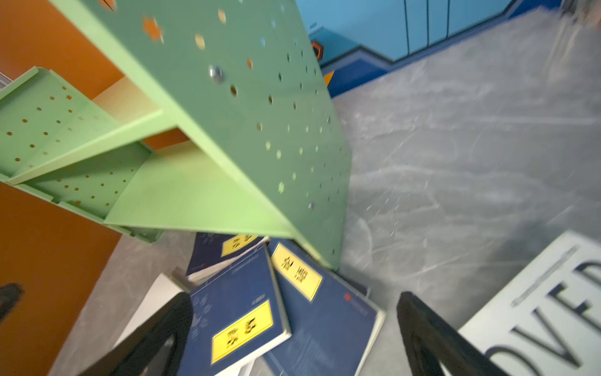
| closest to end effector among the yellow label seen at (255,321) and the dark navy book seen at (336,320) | The dark navy book |
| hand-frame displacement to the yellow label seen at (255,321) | Left 4.6 cm, down 18.5 cm, forward 10.6 cm |
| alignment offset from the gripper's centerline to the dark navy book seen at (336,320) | Right 5.2 cm, down 15.5 cm |
